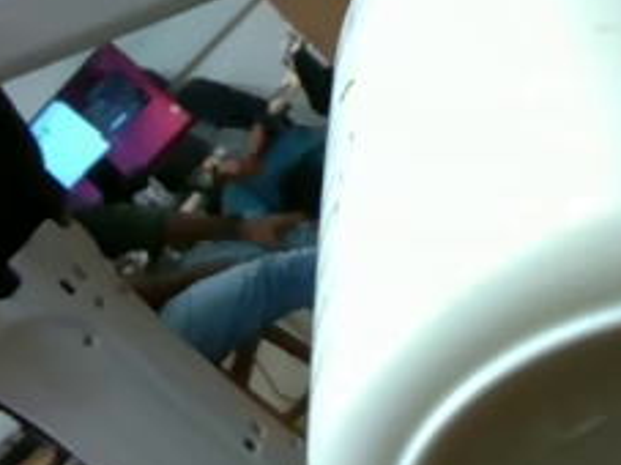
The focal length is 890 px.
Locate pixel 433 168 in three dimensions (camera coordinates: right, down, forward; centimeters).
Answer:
(0.9, -0.5, 6.5)

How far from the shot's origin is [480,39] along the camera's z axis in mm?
74

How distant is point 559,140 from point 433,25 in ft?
0.09

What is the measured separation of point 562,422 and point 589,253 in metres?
0.01

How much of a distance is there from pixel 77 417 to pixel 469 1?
1.092ft

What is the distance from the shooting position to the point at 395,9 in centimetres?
9.1

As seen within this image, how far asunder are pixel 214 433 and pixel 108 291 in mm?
74

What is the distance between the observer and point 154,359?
0.38 metres

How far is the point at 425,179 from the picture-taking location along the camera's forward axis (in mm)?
65

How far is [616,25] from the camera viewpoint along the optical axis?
0.220ft

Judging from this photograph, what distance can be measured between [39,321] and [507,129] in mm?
322

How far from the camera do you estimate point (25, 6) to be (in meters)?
0.28

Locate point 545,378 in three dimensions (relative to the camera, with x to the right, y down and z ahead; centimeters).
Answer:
(1.4, 0.9, 5.3)

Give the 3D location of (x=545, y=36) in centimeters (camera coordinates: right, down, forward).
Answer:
(1.9, -1.6, 6.9)

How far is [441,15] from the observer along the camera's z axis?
0.08 meters

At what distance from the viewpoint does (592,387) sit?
0.05 meters

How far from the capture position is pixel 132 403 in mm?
380

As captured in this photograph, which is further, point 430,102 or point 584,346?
point 430,102
